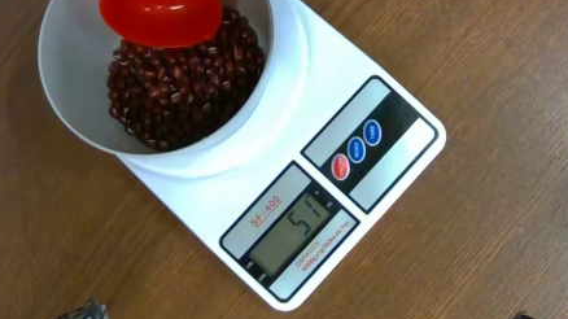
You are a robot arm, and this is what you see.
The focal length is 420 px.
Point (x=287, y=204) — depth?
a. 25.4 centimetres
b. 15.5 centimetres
a
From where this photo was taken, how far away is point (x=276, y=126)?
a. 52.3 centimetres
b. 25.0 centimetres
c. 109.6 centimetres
b
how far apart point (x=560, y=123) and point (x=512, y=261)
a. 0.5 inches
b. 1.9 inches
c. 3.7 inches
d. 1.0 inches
c
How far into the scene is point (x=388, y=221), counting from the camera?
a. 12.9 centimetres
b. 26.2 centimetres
b
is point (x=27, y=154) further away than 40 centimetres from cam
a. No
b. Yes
a
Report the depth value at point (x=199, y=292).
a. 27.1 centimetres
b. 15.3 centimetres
a
